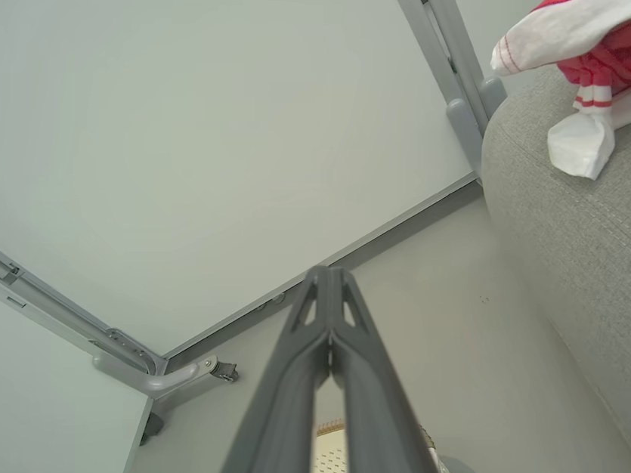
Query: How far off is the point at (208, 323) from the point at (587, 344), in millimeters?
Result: approx. 855 mm
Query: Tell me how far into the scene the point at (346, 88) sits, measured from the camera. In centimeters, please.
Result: approx. 67.6 cm
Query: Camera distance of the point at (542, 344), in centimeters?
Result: approx. 52.8 cm
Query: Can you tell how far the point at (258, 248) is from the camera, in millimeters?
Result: approx. 851 mm
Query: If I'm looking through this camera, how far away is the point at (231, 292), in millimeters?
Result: approx. 917 mm
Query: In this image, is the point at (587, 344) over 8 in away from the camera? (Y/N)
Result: Y
